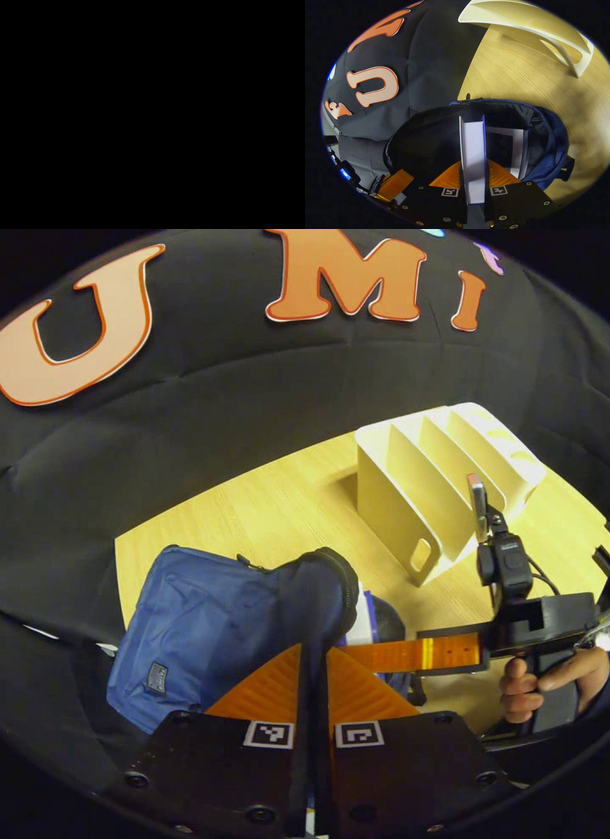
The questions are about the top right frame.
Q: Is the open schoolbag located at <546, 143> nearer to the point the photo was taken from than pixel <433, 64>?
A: Yes.
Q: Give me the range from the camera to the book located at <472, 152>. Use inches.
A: 4.3 inches.
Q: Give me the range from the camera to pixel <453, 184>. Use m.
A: 0.074 meters.
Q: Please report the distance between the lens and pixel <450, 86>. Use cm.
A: 60.9 centimeters.
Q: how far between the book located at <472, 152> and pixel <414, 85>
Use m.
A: 0.522 meters.
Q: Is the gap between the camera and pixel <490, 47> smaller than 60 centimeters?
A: Yes.
